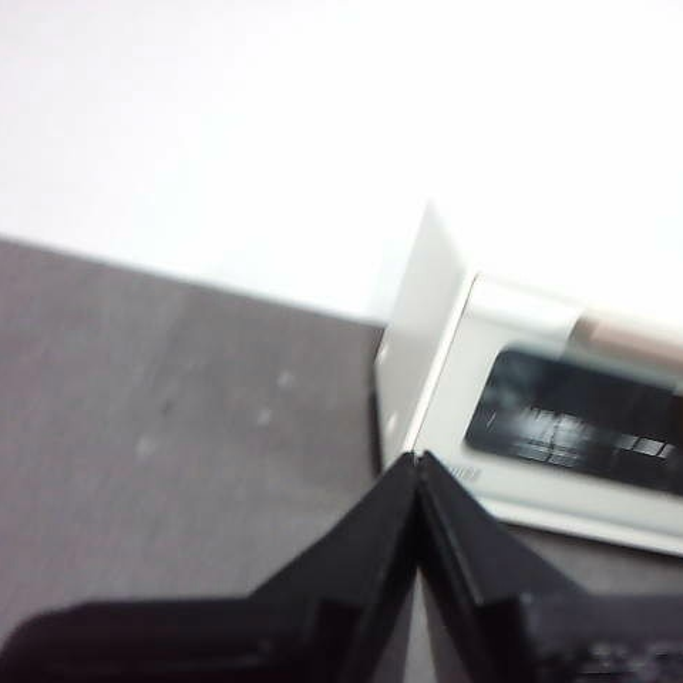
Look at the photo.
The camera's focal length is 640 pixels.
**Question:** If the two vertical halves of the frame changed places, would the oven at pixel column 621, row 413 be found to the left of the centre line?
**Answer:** Yes.

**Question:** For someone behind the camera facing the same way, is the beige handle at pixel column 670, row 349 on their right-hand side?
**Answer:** Yes.

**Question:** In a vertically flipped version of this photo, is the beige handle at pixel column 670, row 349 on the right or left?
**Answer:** Right.

